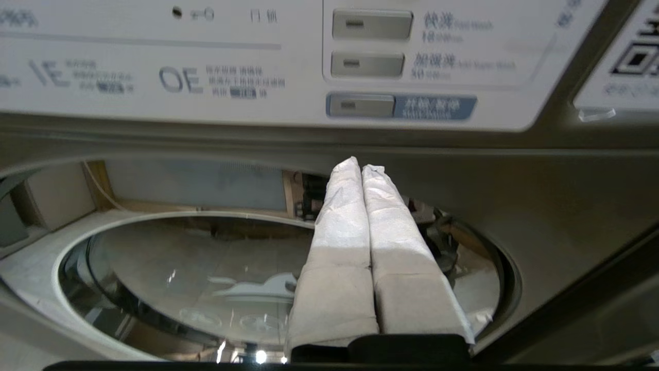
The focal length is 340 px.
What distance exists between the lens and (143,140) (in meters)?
0.17

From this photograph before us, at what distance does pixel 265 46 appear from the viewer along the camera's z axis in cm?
13.3

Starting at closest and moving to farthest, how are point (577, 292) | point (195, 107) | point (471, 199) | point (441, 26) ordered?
point (441, 26), point (195, 107), point (471, 199), point (577, 292)

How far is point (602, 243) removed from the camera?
25.9cm

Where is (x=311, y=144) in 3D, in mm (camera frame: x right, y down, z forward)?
(-9, -24, 176)

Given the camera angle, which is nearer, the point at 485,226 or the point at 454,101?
the point at 454,101

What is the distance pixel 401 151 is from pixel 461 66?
5.2 cm

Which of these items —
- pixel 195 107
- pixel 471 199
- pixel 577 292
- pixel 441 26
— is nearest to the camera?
pixel 441 26

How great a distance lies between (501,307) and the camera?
362 millimetres

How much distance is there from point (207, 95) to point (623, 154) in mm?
222

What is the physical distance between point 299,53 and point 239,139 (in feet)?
0.19

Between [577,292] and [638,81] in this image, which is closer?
[638,81]

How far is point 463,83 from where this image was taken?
0.15 m

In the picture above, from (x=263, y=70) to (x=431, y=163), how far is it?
0.10 meters

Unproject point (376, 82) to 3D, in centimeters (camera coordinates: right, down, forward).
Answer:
(2.1, -4.6, 14.6)

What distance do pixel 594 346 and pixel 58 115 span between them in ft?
1.93

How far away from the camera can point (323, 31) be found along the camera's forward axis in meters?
0.13

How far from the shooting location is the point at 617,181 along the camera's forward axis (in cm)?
20.2

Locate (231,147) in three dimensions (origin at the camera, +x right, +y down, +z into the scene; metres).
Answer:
(-0.051, -0.022, 0.176)

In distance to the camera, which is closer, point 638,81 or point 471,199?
point 638,81

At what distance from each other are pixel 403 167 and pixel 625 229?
18.9 cm

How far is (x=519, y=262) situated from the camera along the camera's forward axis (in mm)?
279

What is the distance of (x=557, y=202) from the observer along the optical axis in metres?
0.22
